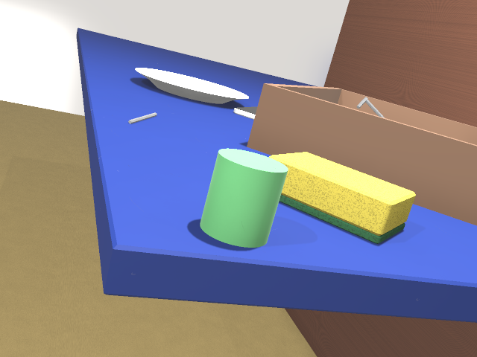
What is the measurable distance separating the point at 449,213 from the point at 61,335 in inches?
58.73

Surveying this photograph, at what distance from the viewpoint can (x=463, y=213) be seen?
526 millimetres

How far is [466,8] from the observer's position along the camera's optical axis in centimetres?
151.8

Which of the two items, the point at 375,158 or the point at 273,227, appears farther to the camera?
the point at 375,158

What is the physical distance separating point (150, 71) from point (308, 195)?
62.1cm

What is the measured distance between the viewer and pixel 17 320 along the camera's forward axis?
5.649ft

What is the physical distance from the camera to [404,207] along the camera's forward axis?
1.350 ft

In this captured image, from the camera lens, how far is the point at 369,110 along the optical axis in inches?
35.71

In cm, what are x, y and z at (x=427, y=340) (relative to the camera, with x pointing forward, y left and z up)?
(146.1, -52.4, -45.0)

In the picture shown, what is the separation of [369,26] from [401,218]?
172.7cm

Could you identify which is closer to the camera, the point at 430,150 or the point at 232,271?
the point at 232,271

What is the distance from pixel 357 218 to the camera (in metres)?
0.391

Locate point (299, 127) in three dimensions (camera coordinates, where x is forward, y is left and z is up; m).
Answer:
(0.579, -0.067, 0.056)

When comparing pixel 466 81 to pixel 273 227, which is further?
pixel 466 81

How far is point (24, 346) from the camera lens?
1.612 m

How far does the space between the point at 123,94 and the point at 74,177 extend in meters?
2.599

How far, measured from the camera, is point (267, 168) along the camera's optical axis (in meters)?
0.310
